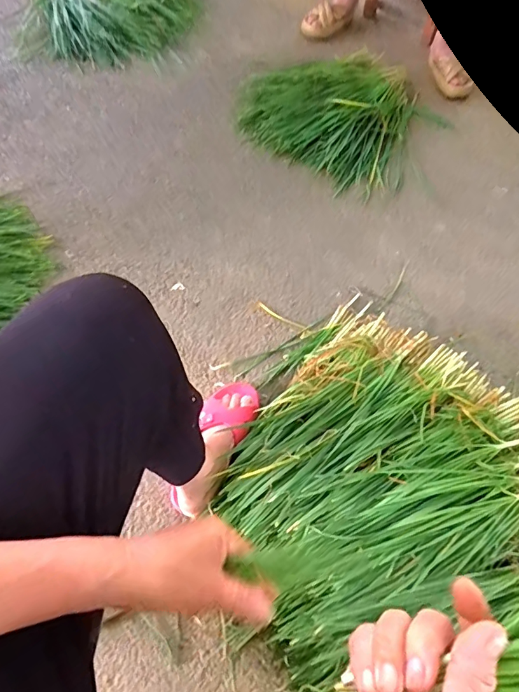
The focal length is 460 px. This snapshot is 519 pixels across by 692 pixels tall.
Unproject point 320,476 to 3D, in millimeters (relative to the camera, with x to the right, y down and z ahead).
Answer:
(90, 192, 677)

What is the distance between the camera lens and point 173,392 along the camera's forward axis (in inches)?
16.59

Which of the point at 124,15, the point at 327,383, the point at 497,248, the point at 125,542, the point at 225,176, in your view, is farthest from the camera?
the point at 124,15

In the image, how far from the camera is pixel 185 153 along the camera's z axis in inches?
55.49

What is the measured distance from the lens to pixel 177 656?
0.67 metres

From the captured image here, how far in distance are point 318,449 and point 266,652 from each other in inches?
11.83

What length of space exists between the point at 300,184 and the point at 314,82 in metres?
0.38

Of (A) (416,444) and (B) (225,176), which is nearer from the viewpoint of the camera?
(A) (416,444)

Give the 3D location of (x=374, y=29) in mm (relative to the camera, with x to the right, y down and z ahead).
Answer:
(423, -1159, 1682)

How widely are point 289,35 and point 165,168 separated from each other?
790 millimetres

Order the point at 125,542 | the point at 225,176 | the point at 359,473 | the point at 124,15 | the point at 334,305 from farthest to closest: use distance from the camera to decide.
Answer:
the point at 124,15 → the point at 225,176 → the point at 334,305 → the point at 359,473 → the point at 125,542

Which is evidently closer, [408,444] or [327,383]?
[408,444]

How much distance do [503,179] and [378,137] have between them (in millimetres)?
359

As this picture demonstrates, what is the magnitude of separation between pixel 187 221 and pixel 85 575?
103.1cm

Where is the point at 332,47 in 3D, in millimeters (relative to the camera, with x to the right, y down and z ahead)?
(278, -1130, 1739)

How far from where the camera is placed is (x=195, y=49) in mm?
1624

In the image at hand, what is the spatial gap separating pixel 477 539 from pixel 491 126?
123.0 cm

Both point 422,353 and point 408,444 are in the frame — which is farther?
point 422,353

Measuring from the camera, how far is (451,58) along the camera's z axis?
1404 millimetres

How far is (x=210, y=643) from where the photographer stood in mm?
673

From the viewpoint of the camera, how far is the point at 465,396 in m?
0.73

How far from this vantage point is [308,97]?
1367 millimetres

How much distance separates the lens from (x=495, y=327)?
3.288 feet
